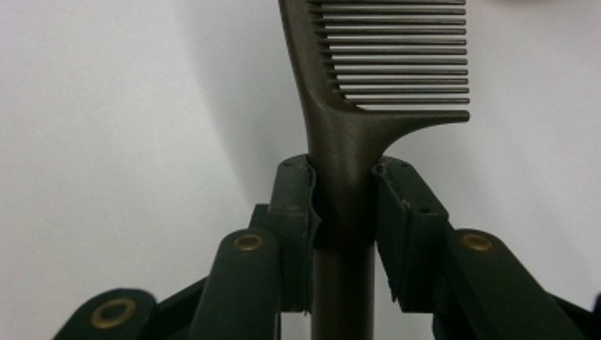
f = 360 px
the surface at (245, 0) distance to camera: 16.7 centimetres
the surface at (47, 17)/the comb at (377, 57) farther from lens: the surface at (47, 17)
the surface at (345, 240) distance from viewpoint: 8.2 centimetres
dist the comb at (377, 57) to the surface at (47, 17): 15.9 centimetres
d(the surface at (202, 194), the surface at (245, 0)): 9.1 centimetres
